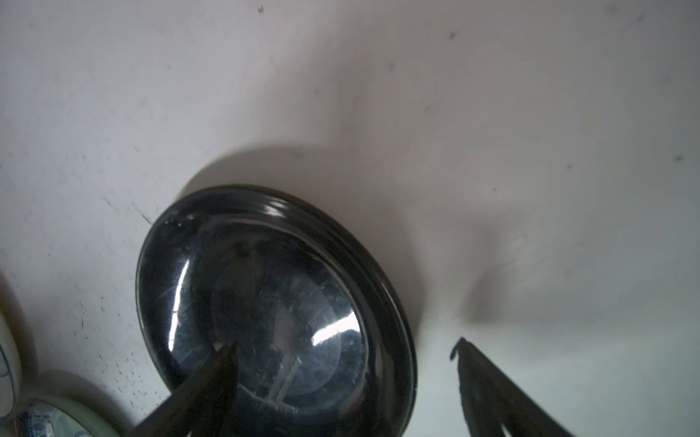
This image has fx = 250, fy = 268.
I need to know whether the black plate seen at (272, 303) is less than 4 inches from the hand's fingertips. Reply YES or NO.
YES
